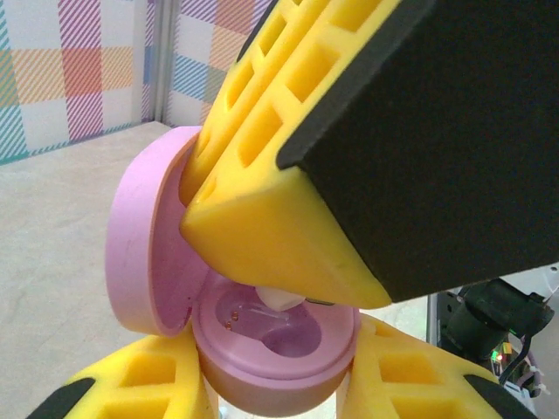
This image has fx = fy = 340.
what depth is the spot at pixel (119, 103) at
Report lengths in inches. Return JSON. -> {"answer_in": 30.7}
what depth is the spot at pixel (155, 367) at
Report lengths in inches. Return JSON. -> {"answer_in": 2.7}
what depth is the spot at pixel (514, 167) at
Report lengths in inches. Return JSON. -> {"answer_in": 1.6}
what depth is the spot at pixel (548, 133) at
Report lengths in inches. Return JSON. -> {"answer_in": 1.5}
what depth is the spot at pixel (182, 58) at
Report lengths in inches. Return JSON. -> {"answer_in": 32.5}
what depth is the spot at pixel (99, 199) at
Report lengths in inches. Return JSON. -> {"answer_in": 21.5}
